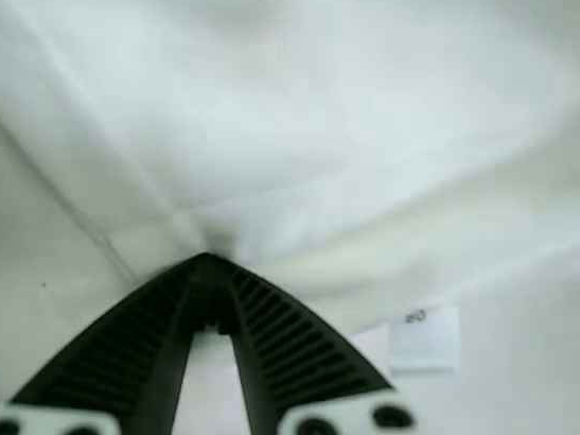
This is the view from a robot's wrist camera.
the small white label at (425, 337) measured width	1.8cm.
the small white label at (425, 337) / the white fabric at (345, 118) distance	6.5cm.
